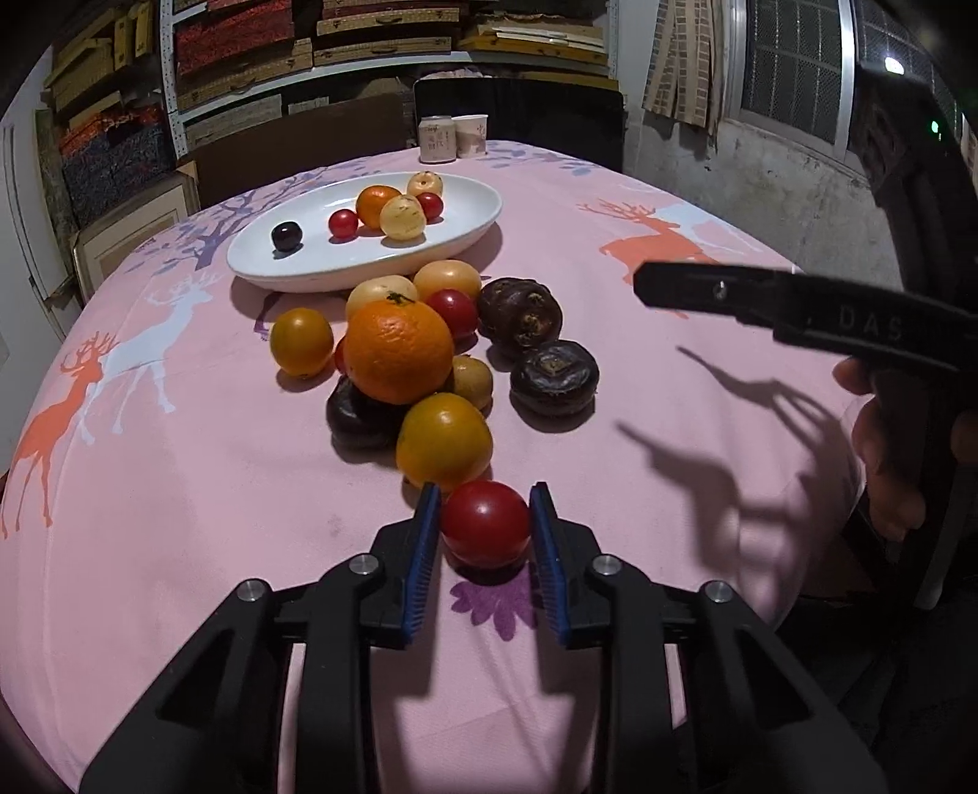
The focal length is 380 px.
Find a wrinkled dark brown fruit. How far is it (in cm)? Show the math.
Pixel: (555, 378)
Opposite edges: (511, 378), (598, 378)
Apparent size = 598 - 511 = 87 px
True size ≈ 4.1 cm
Distance from the camera = focal length · true size / apparent size = 380 · 4.1 / 87 = 17.9 cm
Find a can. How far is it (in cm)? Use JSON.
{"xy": [436, 131], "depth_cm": 52.3}
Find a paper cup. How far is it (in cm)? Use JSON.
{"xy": [470, 127], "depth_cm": 54.8}
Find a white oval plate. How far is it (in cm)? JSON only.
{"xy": [463, 216], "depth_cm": 33.3}
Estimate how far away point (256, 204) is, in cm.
48.2
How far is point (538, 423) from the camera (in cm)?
17.2
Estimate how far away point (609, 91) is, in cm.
121.2
